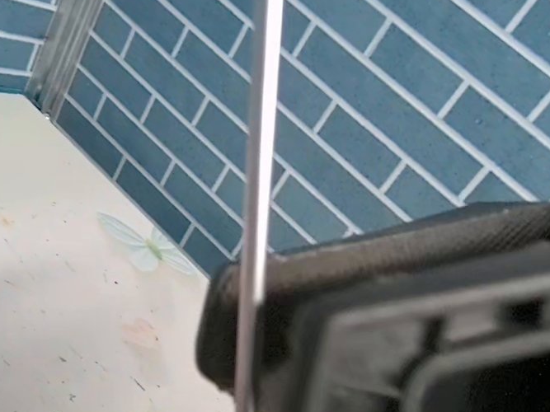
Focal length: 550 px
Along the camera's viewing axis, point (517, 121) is 0.53 metres out.
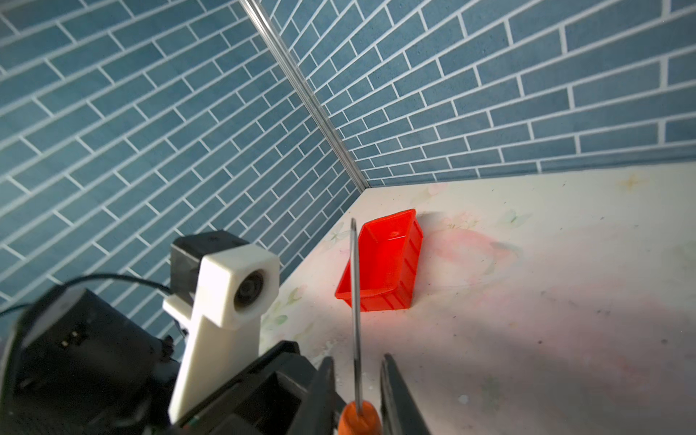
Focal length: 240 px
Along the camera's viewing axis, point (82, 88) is 0.51 metres out.
